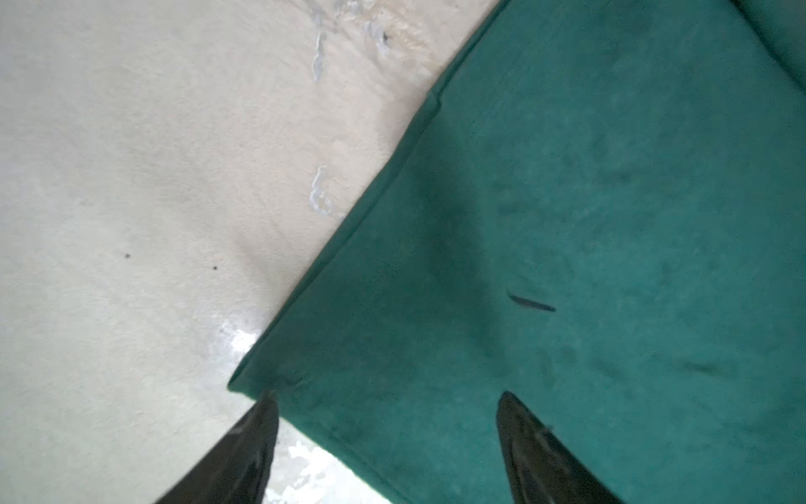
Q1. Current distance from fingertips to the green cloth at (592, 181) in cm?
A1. 12

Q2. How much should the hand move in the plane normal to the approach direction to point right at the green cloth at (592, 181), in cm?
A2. right by 9, up by 5

